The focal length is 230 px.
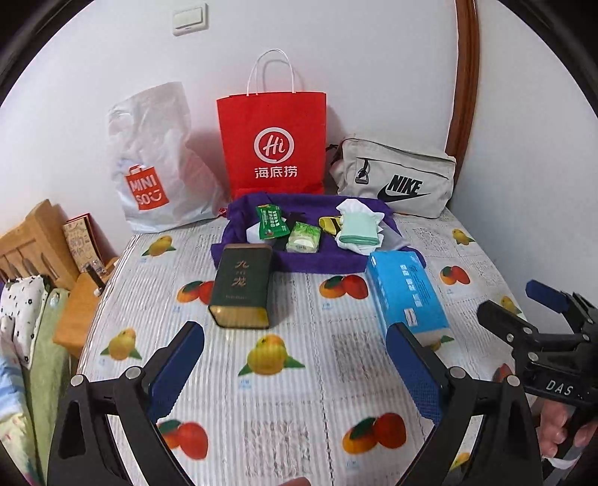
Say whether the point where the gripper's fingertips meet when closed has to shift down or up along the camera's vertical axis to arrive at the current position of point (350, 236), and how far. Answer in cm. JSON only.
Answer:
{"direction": "up", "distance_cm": 7.6}

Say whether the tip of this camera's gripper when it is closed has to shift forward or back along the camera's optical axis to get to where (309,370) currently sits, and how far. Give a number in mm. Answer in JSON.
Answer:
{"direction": "forward", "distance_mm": 147}

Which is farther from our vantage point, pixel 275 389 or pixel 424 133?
pixel 424 133

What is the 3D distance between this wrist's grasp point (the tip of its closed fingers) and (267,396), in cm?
18.5

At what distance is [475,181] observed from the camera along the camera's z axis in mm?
552

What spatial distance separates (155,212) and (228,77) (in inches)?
14.66

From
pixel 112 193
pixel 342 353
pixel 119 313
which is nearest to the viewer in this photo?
pixel 342 353

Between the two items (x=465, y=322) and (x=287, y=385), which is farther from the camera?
(x=465, y=322)

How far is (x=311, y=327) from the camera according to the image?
32.7 centimetres

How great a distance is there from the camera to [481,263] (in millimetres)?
421

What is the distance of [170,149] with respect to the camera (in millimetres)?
350

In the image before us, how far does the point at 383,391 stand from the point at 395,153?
51.0 centimetres

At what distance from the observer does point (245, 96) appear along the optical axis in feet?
1.213

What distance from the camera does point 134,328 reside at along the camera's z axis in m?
0.306

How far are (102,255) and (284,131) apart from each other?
31.97 inches

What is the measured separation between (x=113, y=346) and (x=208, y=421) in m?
0.209

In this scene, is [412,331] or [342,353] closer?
[412,331]

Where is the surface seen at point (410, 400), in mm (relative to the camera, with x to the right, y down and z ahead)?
(154, 188, 236)

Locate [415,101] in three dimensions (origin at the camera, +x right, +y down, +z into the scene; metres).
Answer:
(0.364, -0.477, 0.499)

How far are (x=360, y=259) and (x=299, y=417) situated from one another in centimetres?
26.5

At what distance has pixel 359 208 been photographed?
16.34 inches

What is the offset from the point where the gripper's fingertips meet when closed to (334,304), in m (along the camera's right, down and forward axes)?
(0.062, 0.037, 0.225)

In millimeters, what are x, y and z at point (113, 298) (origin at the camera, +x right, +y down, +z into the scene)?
(-358, 76, 344)

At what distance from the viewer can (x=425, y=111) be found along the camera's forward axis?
1.710ft

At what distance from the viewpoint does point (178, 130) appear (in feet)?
1.122

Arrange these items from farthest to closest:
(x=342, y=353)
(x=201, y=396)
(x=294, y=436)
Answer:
(x=342, y=353) > (x=201, y=396) > (x=294, y=436)

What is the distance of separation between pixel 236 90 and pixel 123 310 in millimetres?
553
